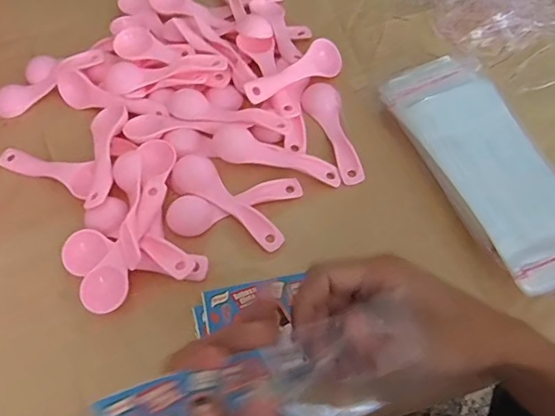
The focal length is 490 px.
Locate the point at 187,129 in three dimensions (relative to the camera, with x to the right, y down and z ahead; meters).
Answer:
(-0.078, -0.068, 0.448)

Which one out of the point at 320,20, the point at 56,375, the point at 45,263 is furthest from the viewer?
the point at 320,20

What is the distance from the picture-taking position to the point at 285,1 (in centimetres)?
54.4

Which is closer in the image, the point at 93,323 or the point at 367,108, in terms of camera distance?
the point at 93,323

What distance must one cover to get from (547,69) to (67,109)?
48.2 cm

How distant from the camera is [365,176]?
1.406ft

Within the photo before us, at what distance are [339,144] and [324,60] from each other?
9.3 centimetres

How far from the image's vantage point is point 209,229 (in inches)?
16.05

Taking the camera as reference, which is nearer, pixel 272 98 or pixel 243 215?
pixel 243 215

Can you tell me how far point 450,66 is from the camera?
46.1 centimetres

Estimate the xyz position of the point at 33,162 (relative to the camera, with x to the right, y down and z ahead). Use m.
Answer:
(-0.213, -0.039, 0.451)

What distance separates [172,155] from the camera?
42.9 cm

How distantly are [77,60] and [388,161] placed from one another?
0.305m

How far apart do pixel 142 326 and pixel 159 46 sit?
10.37 inches

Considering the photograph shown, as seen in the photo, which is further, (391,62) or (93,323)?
(391,62)

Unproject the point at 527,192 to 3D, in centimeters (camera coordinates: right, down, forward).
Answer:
(20.3, -1.2, 38.9)

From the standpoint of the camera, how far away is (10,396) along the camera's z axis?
354 millimetres

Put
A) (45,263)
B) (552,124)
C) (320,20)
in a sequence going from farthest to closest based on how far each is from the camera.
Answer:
(320,20) > (552,124) > (45,263)

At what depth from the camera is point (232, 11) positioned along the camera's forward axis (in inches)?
20.65

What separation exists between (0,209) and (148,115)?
0.148 m

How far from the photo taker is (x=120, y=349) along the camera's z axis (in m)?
0.364

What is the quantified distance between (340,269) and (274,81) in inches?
9.37

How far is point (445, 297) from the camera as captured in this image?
10.43 inches
